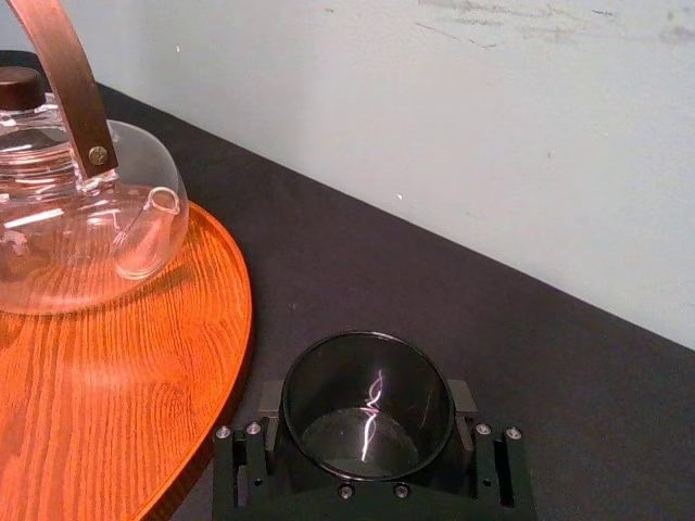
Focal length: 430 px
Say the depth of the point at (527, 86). 10.6 inches
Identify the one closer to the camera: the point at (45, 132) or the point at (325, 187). the point at (45, 132)
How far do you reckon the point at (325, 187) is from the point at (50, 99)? 8.8 inches
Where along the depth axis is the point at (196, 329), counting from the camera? 10.0 inches
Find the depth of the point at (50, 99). 9.5 inches
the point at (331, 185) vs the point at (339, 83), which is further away the point at (331, 185)
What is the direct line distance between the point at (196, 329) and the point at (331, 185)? 8.1 inches
